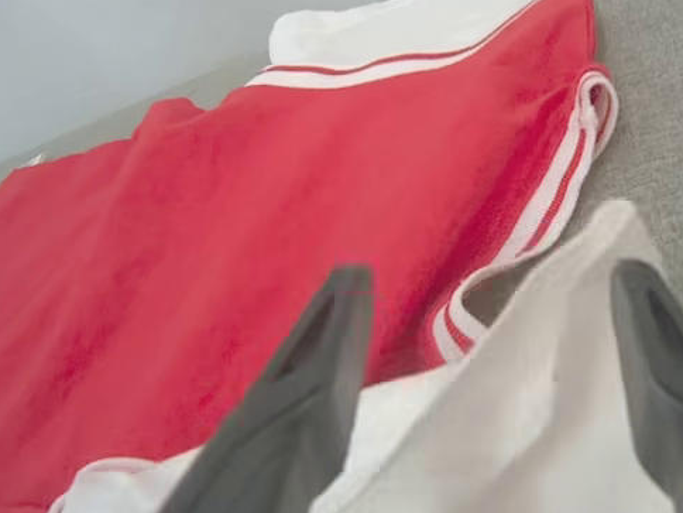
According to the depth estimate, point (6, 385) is 27.9 cm from the camera.
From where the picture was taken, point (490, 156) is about 19.8 cm away.
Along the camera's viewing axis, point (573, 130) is 19.4 cm out.
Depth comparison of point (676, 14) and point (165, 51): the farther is point (165, 51).
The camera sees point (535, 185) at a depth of 19.5 cm.
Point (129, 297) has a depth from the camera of 26.7 cm.
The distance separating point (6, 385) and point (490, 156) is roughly 19.4 cm.
